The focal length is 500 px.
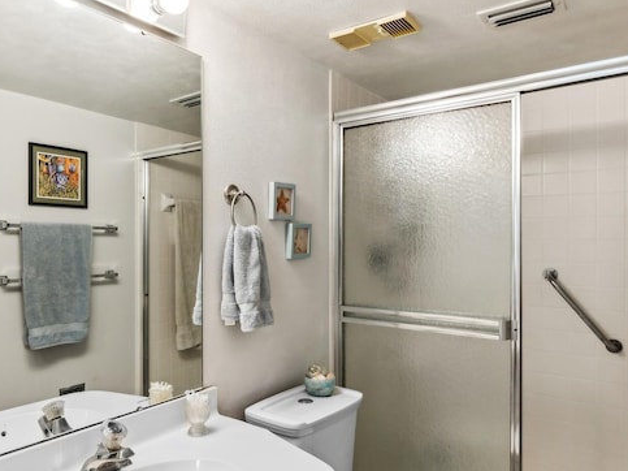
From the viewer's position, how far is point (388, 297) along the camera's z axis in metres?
2.14

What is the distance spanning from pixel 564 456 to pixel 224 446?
2.04 metres

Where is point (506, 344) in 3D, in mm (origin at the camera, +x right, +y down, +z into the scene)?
(697, 397, 1865)

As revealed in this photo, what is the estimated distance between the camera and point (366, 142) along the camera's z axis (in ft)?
7.30

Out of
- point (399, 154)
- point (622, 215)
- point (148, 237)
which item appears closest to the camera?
point (148, 237)

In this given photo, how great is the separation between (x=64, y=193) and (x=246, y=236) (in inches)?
25.1

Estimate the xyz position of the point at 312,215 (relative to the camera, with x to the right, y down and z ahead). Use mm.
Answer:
(-9, -87, 2177)

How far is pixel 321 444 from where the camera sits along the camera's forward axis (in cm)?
171

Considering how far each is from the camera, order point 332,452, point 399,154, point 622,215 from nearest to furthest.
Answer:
point 332,452
point 399,154
point 622,215

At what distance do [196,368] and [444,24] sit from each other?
152 centimetres

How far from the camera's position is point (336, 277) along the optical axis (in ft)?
7.47

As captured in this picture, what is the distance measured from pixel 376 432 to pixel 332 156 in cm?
124

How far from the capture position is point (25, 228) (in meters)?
1.11

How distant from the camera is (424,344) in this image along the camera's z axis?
2.05 meters

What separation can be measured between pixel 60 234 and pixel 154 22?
690 millimetres

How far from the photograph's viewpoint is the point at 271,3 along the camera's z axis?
5.52ft

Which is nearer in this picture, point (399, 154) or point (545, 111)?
point (399, 154)

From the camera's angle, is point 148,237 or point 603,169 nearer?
point 148,237

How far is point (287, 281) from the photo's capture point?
2018 mm

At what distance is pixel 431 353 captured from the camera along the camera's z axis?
2.03 m

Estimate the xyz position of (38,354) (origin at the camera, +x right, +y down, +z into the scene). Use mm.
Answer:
(-664, 287, 1140)

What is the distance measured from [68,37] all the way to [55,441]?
101 centimetres
